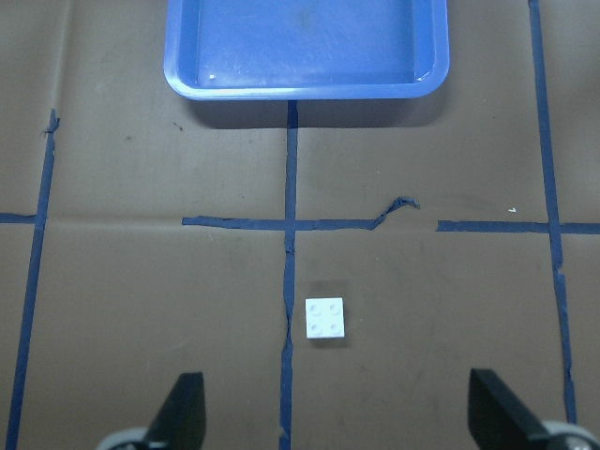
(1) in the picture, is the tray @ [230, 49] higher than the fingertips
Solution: Yes
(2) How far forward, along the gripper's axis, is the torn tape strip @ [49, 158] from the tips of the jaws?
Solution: Approx. 11.0 inches
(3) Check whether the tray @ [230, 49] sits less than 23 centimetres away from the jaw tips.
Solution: No
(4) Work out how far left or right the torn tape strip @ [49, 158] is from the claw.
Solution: Left: 10.3 inches
